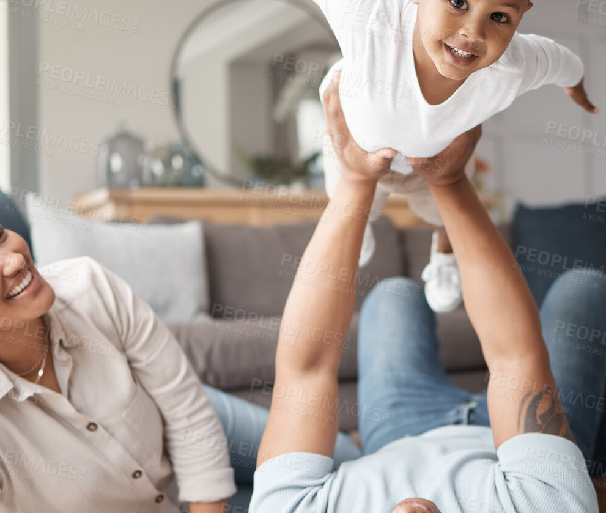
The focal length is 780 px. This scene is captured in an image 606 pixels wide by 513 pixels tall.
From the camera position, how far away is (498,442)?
1290 mm

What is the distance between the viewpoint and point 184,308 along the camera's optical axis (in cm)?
273

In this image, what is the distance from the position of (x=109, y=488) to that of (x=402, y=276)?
2174mm

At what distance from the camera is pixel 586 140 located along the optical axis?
550 centimetres

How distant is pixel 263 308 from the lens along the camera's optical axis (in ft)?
9.91

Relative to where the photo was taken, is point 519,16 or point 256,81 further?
point 256,81

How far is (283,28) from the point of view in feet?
16.0

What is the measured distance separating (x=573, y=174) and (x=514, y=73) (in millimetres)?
4522

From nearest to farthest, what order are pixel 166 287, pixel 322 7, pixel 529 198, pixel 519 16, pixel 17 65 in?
pixel 519 16
pixel 322 7
pixel 166 287
pixel 17 65
pixel 529 198

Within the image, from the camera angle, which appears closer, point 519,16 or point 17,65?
point 519,16

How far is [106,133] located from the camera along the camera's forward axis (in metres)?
4.46

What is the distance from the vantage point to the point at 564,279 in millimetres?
1816

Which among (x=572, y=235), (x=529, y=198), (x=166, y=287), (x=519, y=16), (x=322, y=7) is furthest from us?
(x=529, y=198)

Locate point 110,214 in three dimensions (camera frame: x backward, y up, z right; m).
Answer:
(-3.76, 0.20, -0.94)

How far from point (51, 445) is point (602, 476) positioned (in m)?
1.27

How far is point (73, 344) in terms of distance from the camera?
1359 millimetres

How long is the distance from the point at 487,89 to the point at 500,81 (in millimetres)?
23

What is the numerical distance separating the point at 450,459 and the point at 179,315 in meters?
1.61

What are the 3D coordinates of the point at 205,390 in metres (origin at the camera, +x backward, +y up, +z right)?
(-1.82, -0.31, -0.23)

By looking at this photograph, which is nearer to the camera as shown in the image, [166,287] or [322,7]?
[322,7]

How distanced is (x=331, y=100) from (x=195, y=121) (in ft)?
11.2

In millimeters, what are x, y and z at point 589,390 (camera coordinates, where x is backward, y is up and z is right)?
(-1645, -274, 586)

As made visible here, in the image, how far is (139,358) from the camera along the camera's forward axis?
142cm
